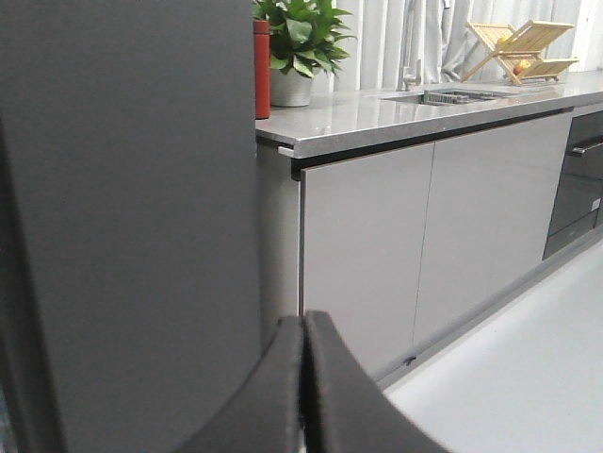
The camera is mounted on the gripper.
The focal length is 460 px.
What's the z-distance of the spot at x=358, y=312 from the camera? Roughly is fine.

131 centimetres.

How far does the spot at x=108, y=365 sit from the spot at x=358, y=312? Roughly is fine.

75 centimetres.

does the spot at x=45, y=131 sit closer to the lens than the spot at x=223, y=304 does

Yes.

